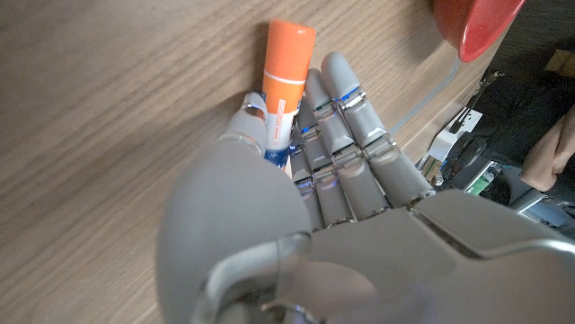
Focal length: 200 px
What distance separates the glue stick @ (285, 85) from the surface at (297, 136) in centimetres? Digits only.
3.3
The surface at (60, 166) is how far from the surface at (485, 114) in centimetres? Digits only.
160.1
What is the distance between the camera and the surface at (297, 136) in centimetres? Digits only.
13.7
Tell me how far it is between the surface at (356, 25) and the surface at (97, 197). Give it in centimetres. Digits only.
21.8
ok so the glue stick @ (285, 85) and the surface at (356, 25), which one is further away from the camera in this shot
surface at (356, 25)
What's the distance to the surface at (60, 166) from the camera position in centimetres? Digits only.
10.0
